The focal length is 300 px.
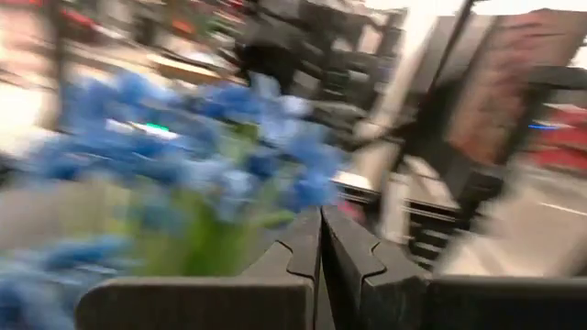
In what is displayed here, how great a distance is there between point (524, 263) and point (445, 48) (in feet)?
8.800

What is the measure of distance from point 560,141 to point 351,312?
5449 mm

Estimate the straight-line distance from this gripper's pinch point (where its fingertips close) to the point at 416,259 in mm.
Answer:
785

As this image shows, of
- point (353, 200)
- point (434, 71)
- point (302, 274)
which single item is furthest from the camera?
point (353, 200)

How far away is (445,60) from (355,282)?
653 mm

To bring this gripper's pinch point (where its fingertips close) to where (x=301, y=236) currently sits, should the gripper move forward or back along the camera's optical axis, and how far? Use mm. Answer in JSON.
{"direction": "back", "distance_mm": 32}

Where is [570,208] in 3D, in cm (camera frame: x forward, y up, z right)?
(362.7, -50.9, 340.1)

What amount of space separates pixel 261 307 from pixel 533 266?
10.575 feet

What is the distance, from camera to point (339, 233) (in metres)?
0.081

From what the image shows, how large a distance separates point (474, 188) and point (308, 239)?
2.571ft

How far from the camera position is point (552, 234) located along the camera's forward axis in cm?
300.2

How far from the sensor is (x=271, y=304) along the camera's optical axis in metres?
0.035

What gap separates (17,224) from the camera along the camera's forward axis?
0.433 m

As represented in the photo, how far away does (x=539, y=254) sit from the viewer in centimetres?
263.0

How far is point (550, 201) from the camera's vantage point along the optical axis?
375.8 centimetres

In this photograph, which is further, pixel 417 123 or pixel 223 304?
pixel 417 123

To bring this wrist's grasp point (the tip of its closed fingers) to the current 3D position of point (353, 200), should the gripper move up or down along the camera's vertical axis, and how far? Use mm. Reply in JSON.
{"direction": "down", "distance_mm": 63}

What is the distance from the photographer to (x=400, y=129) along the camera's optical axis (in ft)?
2.150

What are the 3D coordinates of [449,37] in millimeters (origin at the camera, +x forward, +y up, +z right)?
(582, 257, 305)

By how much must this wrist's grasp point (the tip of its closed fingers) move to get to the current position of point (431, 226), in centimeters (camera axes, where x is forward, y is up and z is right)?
(64.6, -13.3, 33.8)

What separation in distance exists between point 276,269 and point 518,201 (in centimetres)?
445.3

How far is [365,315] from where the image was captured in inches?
2.39

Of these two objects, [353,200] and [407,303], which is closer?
[407,303]

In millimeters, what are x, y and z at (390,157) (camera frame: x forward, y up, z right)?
(681, 23, 217)

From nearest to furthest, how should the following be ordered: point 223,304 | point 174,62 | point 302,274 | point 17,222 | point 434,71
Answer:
point 223,304 → point 302,274 → point 17,222 → point 434,71 → point 174,62

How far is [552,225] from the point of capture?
10.391ft
